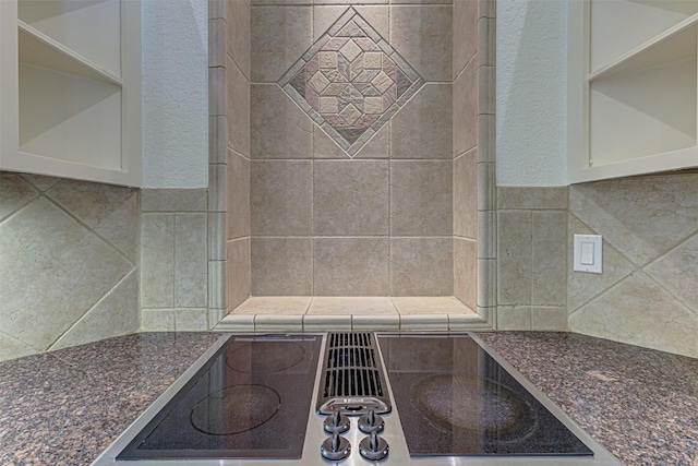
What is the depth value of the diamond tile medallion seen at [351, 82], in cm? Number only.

165.2

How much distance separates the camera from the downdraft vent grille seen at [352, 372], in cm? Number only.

107.3

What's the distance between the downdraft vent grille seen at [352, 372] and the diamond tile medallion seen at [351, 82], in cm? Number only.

105.8

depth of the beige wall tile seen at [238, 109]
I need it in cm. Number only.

148.7

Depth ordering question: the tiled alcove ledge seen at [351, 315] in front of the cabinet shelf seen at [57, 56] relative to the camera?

no

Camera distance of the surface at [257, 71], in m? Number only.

1.642

